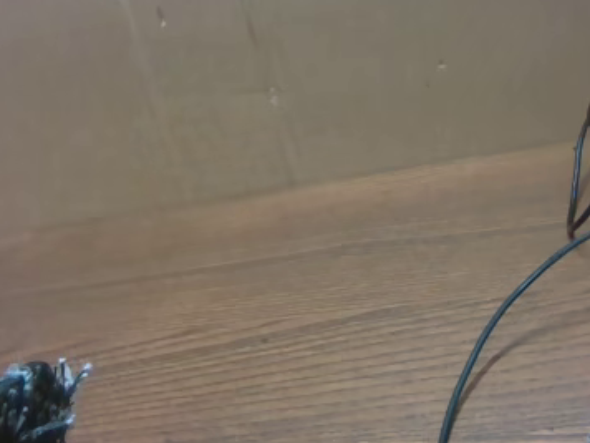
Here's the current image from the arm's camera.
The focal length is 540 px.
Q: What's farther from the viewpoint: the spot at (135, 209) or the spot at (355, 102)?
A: the spot at (135, 209)
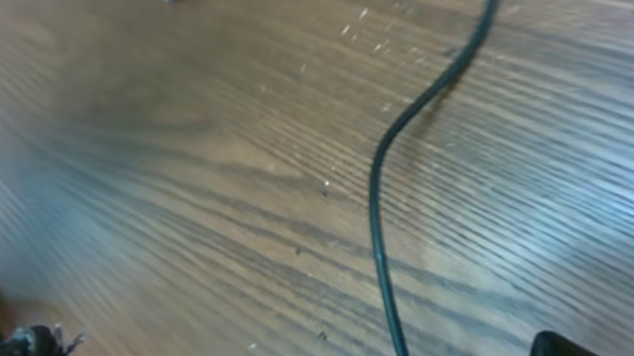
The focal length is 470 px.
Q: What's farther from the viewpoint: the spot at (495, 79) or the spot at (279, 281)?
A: the spot at (279, 281)
